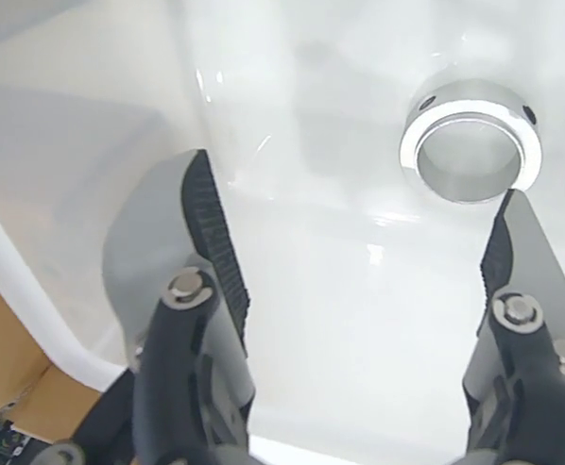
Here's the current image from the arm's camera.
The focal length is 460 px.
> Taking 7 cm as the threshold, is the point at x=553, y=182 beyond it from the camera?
yes
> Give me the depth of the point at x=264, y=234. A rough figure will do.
about 24 cm
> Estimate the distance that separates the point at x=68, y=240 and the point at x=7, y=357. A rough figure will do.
about 33 cm
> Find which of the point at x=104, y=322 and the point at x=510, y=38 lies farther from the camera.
the point at x=104, y=322
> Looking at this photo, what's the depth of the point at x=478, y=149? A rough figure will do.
about 15 cm
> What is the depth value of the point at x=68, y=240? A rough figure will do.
about 16 cm
